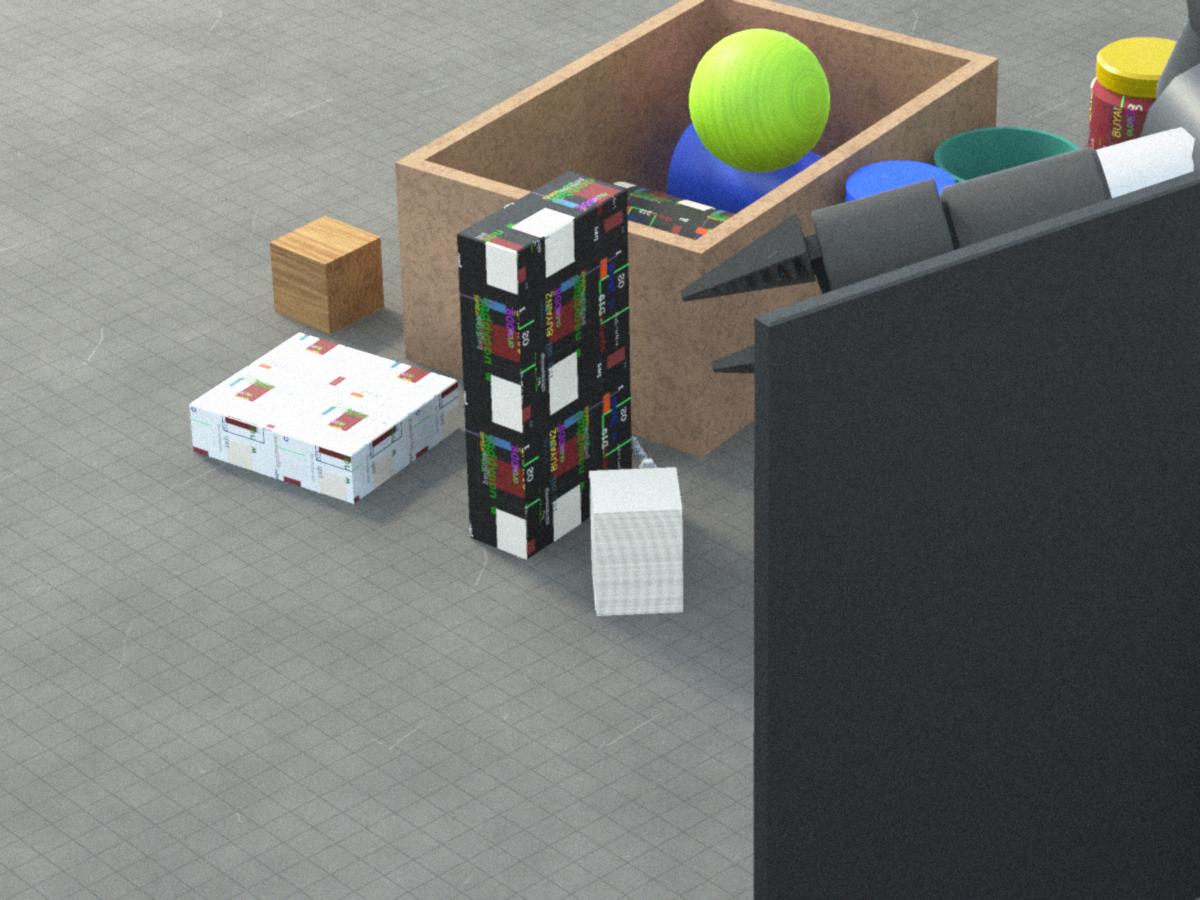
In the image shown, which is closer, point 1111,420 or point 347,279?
point 1111,420

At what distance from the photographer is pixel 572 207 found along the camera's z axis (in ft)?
5.757

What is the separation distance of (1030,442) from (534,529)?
1.946 feet

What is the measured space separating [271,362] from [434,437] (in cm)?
10.1

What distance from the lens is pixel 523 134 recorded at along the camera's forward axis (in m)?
2.004

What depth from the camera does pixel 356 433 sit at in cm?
185.5

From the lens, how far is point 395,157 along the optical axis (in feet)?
7.290

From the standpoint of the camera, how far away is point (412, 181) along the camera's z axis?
6.326 feet

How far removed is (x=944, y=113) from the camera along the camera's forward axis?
200.2 cm

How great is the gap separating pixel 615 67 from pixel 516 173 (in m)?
0.101

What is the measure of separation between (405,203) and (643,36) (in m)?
0.218

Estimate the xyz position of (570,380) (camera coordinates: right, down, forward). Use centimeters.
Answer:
(-1.5, -3.5, 178.2)

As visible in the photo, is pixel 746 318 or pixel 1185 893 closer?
pixel 1185 893

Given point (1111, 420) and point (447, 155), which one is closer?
point (1111, 420)

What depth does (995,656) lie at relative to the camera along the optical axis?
126.7 cm

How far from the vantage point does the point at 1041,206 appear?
5.425ft

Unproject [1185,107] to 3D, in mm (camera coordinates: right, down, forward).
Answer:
(274, -160, 1673)
